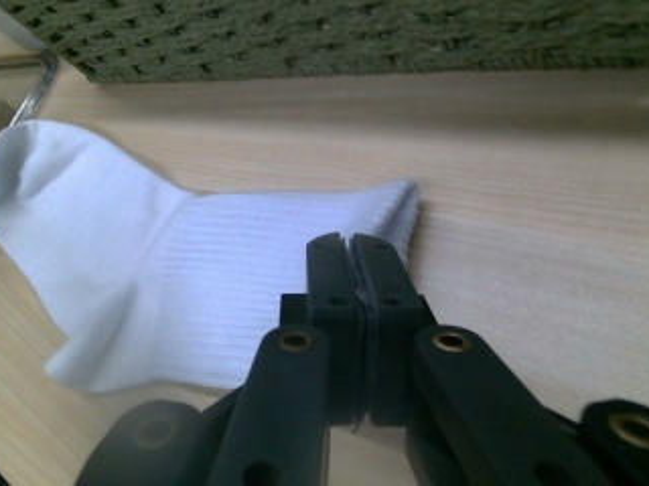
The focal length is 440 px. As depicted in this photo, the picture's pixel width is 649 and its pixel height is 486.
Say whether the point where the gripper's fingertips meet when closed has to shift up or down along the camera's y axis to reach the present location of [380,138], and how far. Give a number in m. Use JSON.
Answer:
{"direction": "up", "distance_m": 0.043}

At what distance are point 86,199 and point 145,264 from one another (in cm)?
6.8

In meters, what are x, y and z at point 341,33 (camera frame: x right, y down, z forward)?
(0.006, -0.075, 0.156)

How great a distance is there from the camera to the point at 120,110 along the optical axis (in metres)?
0.250

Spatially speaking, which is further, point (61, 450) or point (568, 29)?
point (61, 450)

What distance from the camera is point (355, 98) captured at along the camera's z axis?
0.171 meters

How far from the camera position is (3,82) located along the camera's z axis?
0.355m

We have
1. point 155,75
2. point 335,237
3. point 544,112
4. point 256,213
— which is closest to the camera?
point 335,237

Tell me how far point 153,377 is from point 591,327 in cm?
14.0

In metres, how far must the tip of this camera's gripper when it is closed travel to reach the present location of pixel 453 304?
0.035

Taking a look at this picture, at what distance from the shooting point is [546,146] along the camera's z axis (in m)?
0.130

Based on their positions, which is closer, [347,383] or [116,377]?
[347,383]

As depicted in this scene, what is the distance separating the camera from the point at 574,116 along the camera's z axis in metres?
0.130

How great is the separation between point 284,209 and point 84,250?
4.41 inches

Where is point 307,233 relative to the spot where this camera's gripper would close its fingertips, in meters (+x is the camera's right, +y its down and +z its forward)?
(-0.010, -0.009, 0.034)

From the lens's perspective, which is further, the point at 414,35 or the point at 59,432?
the point at 59,432

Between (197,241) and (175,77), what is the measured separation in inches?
4.35

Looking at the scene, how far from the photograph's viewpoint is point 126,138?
235mm

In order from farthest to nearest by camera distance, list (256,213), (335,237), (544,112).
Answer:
(256,213) → (544,112) → (335,237)

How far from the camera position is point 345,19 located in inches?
5.90

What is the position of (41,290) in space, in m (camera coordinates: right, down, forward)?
(-0.137, 0.023, 0.207)

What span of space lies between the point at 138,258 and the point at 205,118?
0.074 meters

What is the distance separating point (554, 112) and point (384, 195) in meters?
0.056

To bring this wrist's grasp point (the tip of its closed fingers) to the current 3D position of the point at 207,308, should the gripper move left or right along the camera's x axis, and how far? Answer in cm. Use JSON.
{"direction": "left", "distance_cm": 4.6}

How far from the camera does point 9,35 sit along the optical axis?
331 mm

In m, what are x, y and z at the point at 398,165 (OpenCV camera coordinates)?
(0.025, -0.026, 0.150)

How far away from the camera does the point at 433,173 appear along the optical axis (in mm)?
143
